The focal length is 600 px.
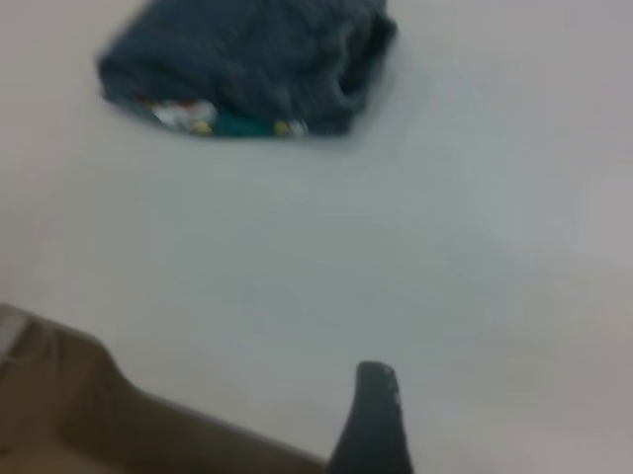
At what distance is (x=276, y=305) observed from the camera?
458mm

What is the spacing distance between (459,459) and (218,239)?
24.6cm

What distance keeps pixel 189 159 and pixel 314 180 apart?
11.5 cm

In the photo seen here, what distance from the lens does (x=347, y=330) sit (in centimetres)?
44.5

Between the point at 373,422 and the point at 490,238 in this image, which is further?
the point at 490,238

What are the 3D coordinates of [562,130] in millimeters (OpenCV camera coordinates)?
(226, -101, 547)

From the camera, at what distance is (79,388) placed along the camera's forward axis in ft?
1.394

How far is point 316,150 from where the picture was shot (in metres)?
0.542

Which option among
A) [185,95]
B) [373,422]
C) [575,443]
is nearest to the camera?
[373,422]

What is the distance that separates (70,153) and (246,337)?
0.827 feet

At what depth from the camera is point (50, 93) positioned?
595mm

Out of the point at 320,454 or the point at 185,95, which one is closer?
the point at 320,454

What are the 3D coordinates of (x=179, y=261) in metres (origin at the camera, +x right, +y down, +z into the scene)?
(-0.106, 0.015, 0.484)

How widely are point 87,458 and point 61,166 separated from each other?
26.8 cm

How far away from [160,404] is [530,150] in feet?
1.227

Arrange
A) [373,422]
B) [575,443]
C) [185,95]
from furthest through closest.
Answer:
[185,95] → [575,443] → [373,422]

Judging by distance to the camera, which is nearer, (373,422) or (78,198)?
(373,422)

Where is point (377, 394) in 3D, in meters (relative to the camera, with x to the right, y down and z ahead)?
(0.012, 0.028, 0.109)

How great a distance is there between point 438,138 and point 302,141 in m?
0.124

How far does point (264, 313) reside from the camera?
0.454 meters

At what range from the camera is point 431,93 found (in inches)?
22.77

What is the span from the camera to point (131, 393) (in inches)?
16.63

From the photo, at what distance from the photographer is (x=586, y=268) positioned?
1.536ft
